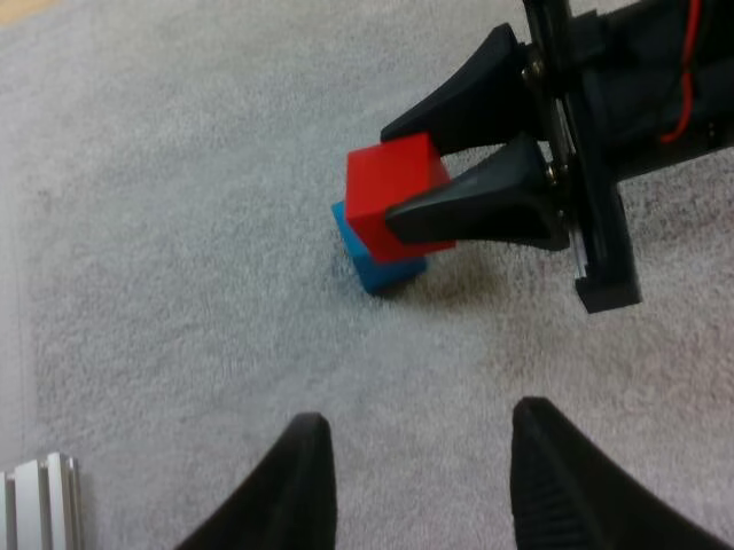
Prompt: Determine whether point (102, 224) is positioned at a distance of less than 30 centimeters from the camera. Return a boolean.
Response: False

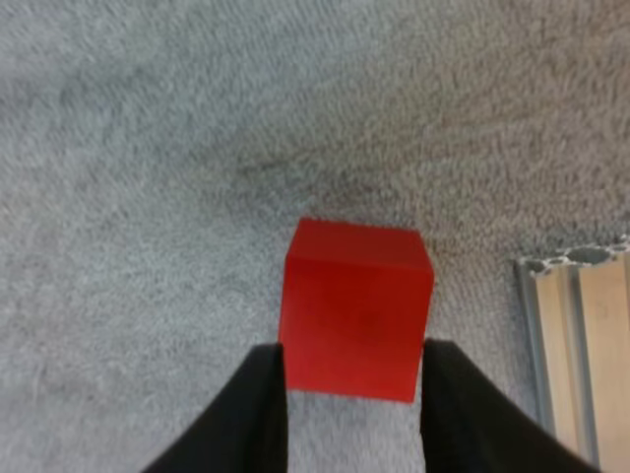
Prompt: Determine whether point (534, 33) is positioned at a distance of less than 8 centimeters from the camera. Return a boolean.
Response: False

